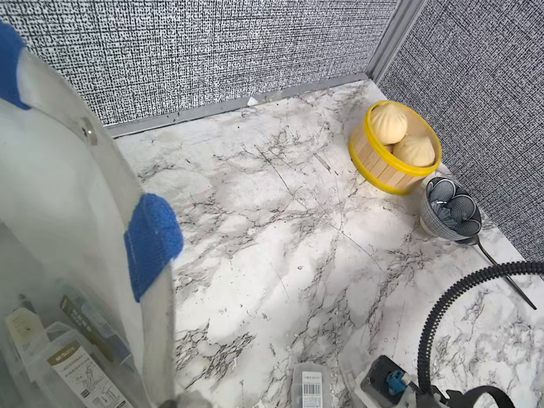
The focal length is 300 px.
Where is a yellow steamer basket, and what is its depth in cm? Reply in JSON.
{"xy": [394, 177], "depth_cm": 52.4}
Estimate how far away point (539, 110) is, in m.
0.562
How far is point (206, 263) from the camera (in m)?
0.370
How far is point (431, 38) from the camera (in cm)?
65.2
